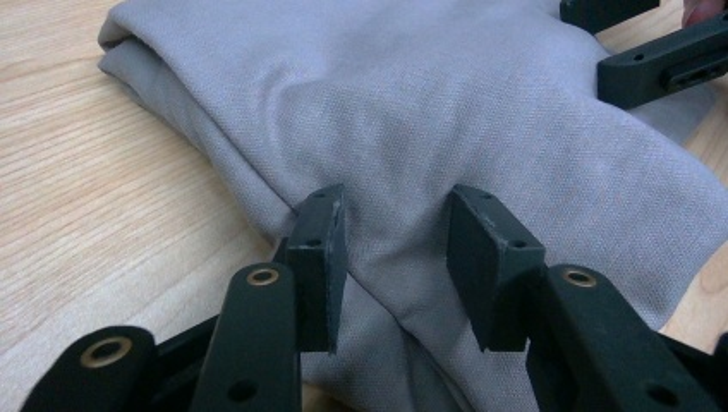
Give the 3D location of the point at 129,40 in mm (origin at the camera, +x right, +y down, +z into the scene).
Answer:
(-78, -55, 123)

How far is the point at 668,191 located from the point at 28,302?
16.7cm

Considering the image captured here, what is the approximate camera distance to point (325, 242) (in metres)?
0.073

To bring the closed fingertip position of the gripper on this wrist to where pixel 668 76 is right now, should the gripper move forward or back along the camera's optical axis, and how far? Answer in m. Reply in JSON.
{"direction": "forward", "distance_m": 0.019}

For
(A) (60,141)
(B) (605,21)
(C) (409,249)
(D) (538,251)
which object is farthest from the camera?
(B) (605,21)

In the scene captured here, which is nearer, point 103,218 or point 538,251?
point 538,251

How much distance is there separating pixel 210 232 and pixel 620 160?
119mm

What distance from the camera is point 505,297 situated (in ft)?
0.237

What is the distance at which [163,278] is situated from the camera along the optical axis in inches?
4.22

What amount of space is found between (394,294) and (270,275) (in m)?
0.038

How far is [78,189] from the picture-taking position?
11.5 centimetres

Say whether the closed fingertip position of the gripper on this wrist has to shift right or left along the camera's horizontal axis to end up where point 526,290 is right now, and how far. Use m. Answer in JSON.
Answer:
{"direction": "right", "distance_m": 0.022}

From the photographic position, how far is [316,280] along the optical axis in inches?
2.87

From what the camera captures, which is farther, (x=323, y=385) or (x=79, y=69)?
(x=79, y=69)

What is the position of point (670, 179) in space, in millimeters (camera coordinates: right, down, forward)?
(76, -7, 92)

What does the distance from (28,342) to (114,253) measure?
2.8 cm

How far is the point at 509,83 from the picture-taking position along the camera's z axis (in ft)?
0.341

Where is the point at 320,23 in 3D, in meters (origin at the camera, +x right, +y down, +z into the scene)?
(-0.017, -0.072, 0.146)

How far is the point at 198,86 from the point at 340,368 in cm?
8.3

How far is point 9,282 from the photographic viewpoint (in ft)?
0.325

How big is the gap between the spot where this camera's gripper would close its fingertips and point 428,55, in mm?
56

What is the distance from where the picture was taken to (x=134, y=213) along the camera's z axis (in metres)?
0.115

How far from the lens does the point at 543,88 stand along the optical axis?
0.338 ft

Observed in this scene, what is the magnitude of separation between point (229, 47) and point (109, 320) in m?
0.086

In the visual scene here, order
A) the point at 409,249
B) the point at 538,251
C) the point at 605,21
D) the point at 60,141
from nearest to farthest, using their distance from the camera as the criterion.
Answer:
the point at 538,251
the point at 409,249
the point at 60,141
the point at 605,21

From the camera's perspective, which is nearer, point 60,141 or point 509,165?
point 509,165

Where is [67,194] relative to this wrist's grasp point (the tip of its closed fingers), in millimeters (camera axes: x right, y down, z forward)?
(-101, -11, 0)
